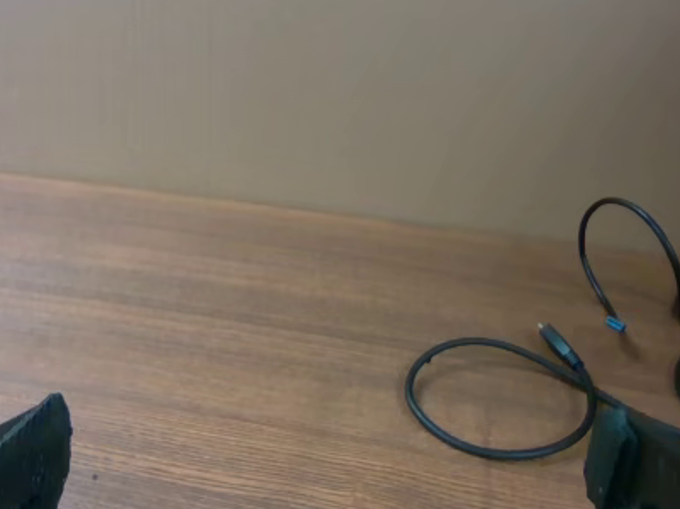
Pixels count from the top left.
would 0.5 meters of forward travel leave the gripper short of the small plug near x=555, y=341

no

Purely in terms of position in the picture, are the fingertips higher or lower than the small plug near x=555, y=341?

The fingertips are lower in the picture.

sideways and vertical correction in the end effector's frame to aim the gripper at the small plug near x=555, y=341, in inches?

It's 6.5 inches right and 7.1 inches down in the gripper's frame.

